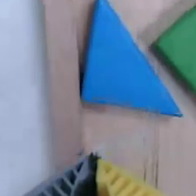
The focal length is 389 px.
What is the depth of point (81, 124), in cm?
13.7
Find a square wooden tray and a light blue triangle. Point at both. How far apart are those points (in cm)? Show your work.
Square wooden tray: at (58, 48), depth: about 12.7 cm
Light blue triangle: at (117, 67), depth: about 12.5 cm
Gap in the image plane: about 2.0 cm
Depth gap = 12.7 - 12.5 = 0.2 cm
Distance = sqrt(gap in the image plane^2 + depth gap^2) = sqrt(2.0^2 + 0.2^2) = 2.0 cm
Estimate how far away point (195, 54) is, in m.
0.123
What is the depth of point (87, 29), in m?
0.128
